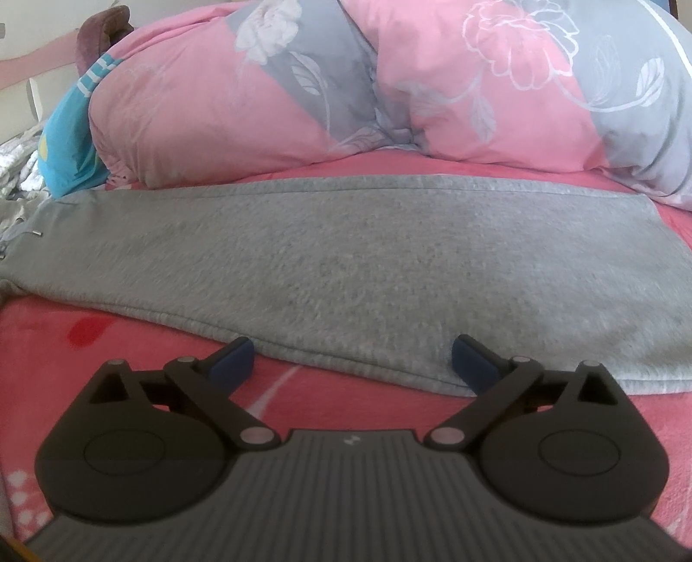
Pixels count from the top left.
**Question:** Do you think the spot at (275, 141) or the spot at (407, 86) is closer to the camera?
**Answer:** spot at (407, 86)

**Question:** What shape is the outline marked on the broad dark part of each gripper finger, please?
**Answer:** A rounded oval

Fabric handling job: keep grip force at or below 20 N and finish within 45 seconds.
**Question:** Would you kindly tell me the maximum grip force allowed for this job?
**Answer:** 20 N

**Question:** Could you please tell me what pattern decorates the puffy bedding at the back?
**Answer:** It is decorated with pale flowers and leaves.

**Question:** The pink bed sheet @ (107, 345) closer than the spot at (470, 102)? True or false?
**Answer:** True.

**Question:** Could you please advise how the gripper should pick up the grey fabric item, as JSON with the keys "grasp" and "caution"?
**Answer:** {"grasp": "pinch the near edge gently between the two fingers", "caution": "avoid catching the cover underneath"}

